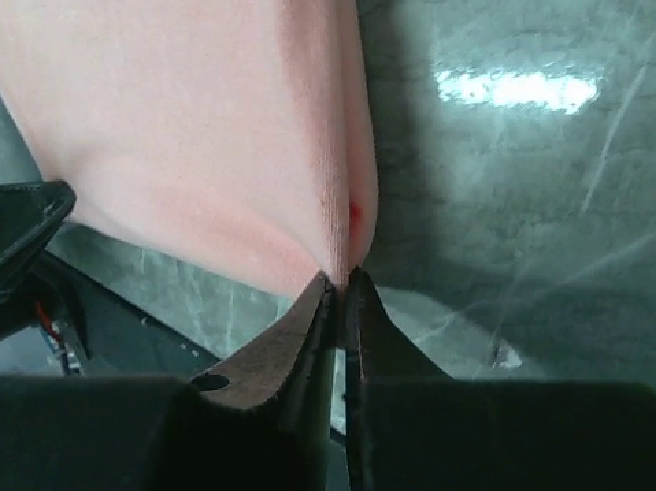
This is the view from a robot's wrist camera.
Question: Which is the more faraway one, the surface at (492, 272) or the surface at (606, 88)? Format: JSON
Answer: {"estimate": "surface at (492, 272)"}

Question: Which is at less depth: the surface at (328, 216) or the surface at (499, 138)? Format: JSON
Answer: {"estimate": "surface at (499, 138)"}

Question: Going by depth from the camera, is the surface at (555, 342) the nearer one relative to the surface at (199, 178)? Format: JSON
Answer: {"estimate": true}

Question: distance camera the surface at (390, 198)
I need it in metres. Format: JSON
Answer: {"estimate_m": 0.144}

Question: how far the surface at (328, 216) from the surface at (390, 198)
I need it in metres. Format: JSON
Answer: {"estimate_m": 0.020}

